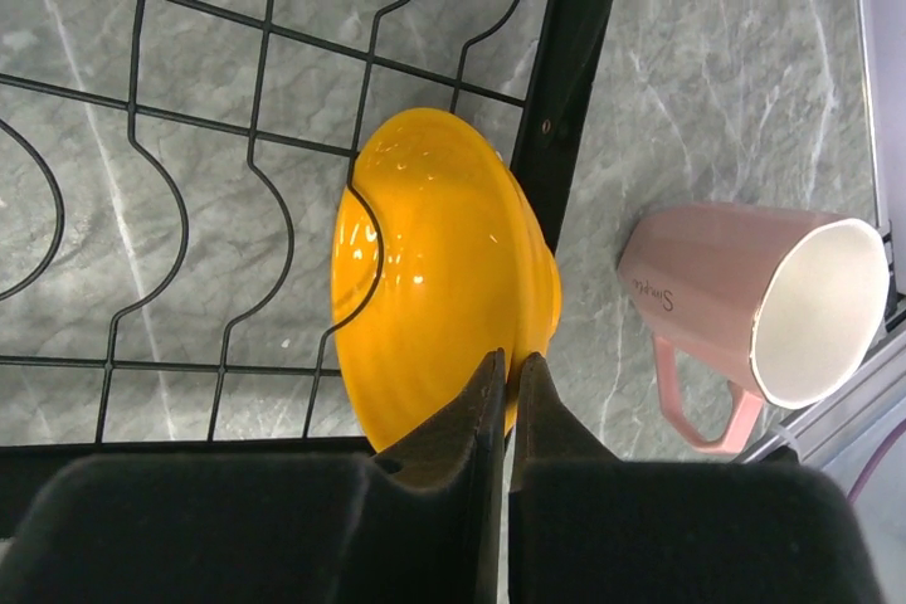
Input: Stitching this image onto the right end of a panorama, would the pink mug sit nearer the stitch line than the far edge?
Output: no
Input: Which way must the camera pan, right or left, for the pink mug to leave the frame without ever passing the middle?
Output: left
